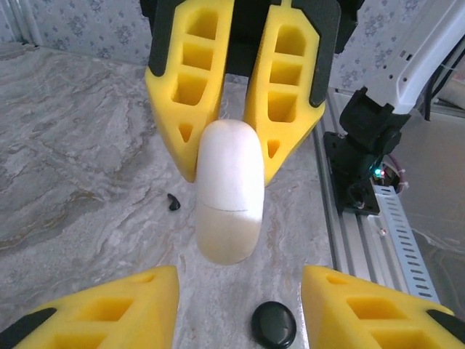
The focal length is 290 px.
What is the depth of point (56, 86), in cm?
56.3
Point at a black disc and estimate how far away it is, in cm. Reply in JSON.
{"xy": [273, 323], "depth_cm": 30.4}
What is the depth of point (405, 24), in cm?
62.6
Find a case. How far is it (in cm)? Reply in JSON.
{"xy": [230, 193], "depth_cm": 7.7}
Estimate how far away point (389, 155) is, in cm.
56.5
